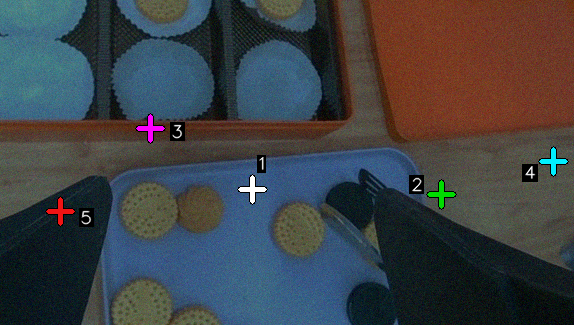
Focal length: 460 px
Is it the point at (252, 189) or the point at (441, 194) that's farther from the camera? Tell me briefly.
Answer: The point at (441, 194) is further away.
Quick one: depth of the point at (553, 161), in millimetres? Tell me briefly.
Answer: The camera is 557 millimetres from the point at (553, 161).
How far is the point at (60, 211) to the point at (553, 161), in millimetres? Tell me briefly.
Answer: The distance is about 574 millimetres.
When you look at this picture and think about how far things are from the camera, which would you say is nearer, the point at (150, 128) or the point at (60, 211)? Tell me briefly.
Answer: Pretty sure it's the point at (60, 211).
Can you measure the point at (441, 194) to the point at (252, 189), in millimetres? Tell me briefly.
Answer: Around 205 millimetres, point to point.
